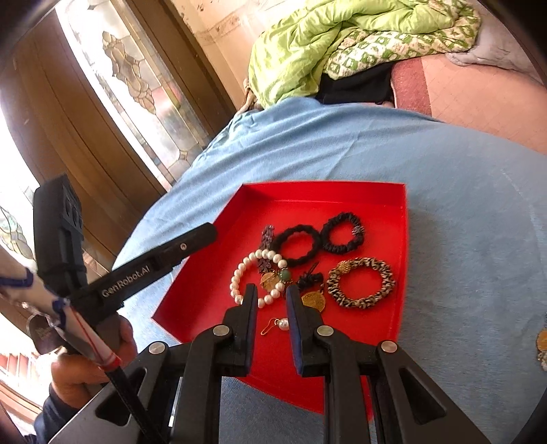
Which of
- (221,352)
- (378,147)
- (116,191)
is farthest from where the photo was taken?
(116,191)

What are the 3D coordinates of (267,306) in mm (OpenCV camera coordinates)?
(-2, 71, 204)

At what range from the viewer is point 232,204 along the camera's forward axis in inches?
12.07

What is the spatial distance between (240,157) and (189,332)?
1.250 feet

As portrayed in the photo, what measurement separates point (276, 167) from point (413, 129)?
31.3 cm

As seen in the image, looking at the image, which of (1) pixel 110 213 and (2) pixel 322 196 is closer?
(2) pixel 322 196

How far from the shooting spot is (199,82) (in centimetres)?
83.5

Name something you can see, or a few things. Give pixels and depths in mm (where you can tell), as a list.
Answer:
- pearl bracelet [239,277]
- pearl drop earring [281,324]: 182 mm
- red tray [342,194]: 253 mm
- leopard scrunchie [362,283]: 181 mm
- stained-glass door [136,89]

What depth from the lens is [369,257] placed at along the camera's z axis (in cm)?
18.9

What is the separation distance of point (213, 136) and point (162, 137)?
294 millimetres

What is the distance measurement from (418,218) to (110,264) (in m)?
1.054

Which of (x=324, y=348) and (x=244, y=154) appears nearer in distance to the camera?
(x=324, y=348)

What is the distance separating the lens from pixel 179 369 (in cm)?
6.2

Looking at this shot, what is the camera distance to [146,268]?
0.348ft

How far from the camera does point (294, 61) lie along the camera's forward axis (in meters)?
0.452

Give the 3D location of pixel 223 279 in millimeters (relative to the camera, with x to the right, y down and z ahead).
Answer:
(-57, 54, 249)

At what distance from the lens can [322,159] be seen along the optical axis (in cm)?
35.2

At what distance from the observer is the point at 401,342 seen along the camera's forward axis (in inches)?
5.25
